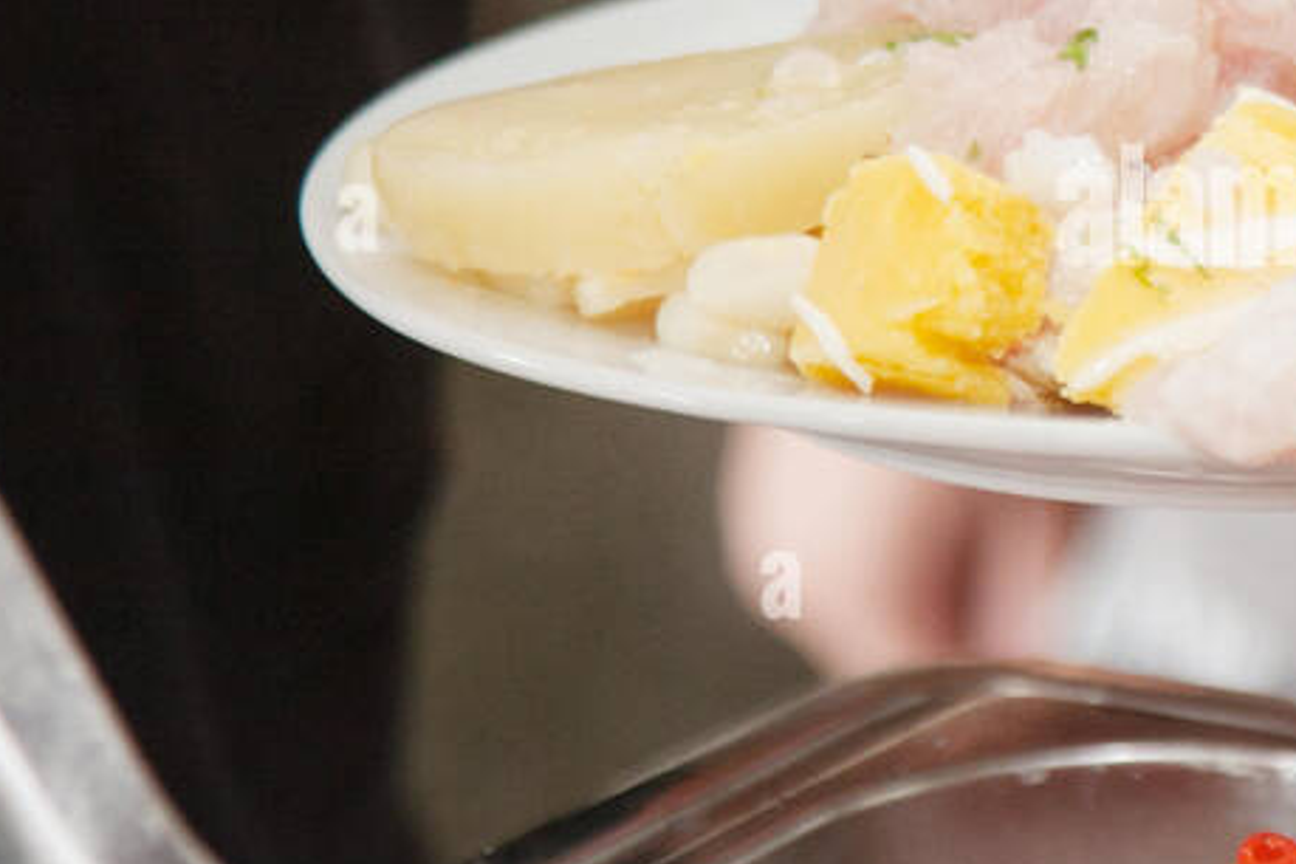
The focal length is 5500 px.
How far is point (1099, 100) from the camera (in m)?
0.707
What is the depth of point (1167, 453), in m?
0.655
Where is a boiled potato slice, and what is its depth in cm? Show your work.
Position in the image: (633, 165)
Endpoints: (385, 221), (902, 105)
Size in the image = √((902 - 385)² + (221 - 105)²) = 530 px
True size ≈ 6.8 cm
Distance = focal length · true size / size in the image = 5500 · 6.8 / 530 = 70.6 cm
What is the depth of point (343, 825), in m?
1.018
